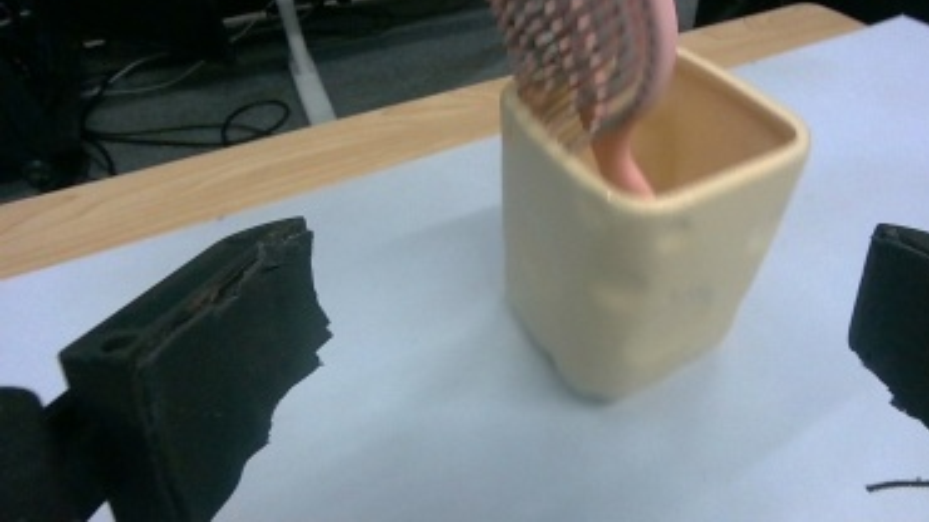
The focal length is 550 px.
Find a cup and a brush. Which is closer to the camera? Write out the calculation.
Cup: at (649, 264), depth ≈ 16.0 cm
Brush: at (581, 6), depth ≈ 13.4 cm
Comparison: 13.4 < 16.0
Answer: brush
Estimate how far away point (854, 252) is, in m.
0.29
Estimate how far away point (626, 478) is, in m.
0.20
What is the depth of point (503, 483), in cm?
20.0
